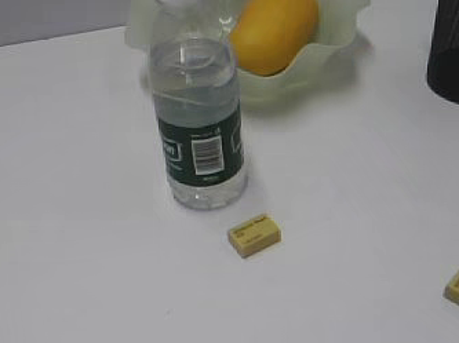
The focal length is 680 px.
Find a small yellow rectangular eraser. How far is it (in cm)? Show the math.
Location: (255, 234)
Edge pixels: (233, 245), (275, 224)
Size in the image = sqrt((275 - 233)**2 + (245 - 224)**2) = 47 px
Real size ~ 3.3 cm
Depth = focal length * real size / size in the image = 680 * 3.3 / 47 = 47.7 cm
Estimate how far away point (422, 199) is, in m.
0.499
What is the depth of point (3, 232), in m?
0.499
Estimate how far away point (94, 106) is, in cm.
60.3
